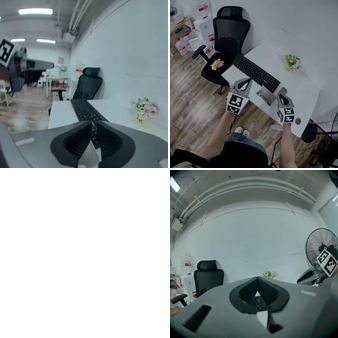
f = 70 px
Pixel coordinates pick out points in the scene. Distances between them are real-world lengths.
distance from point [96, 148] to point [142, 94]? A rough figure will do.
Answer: 0.48 m
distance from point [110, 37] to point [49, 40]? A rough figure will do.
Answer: 4.99 m
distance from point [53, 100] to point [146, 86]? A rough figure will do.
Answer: 2.42 m
